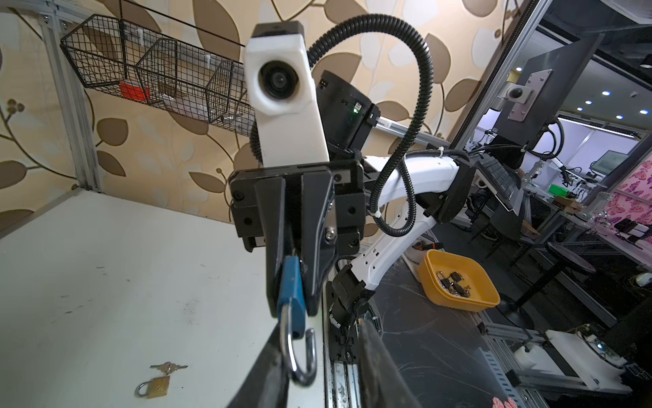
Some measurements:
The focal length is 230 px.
Centering the tool tip on the short brass padlock calls for a sideways translation of 268 mm left.
Moving straight along its axis, the tool tip reaches the level of the short brass padlock after 150 mm.
Relative to where the jaws point in the wrist view, the short brass padlock is 324 mm down.
